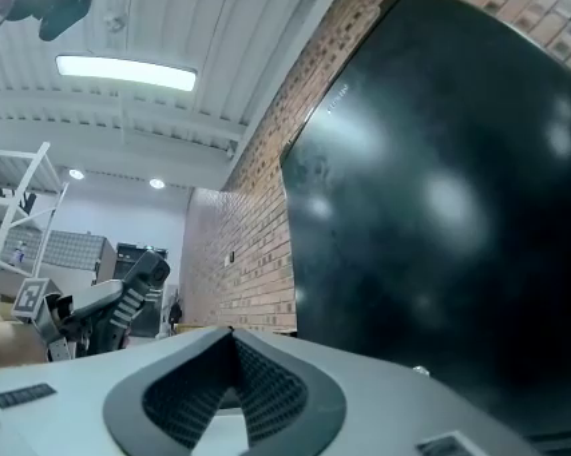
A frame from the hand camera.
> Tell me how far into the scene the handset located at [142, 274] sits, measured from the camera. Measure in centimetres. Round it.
roughly 23 cm
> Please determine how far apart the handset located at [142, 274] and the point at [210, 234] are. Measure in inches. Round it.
roughly 100 in
